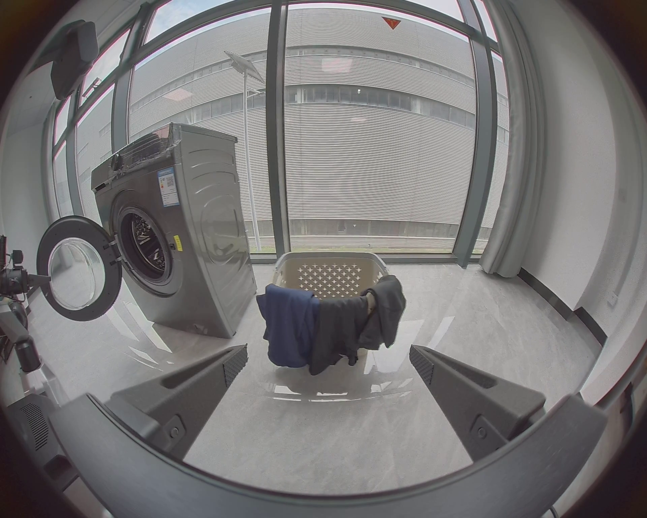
Which of the point at (421, 396) and the point at (382, 353) is the camera farther from?
The point at (382, 353)

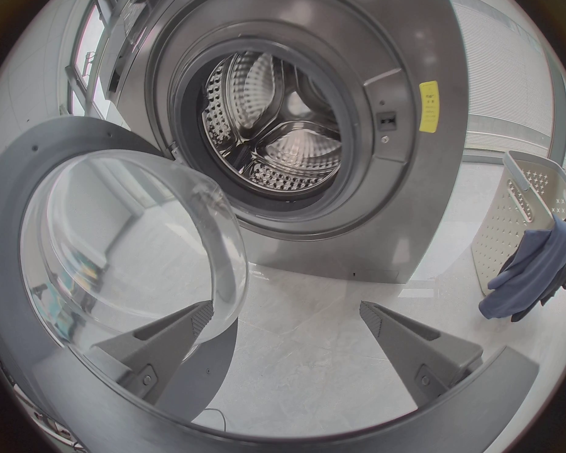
Which of the drum seen at (275, 129) and the point at (275, 295) is the camera farther from?
The point at (275, 295)

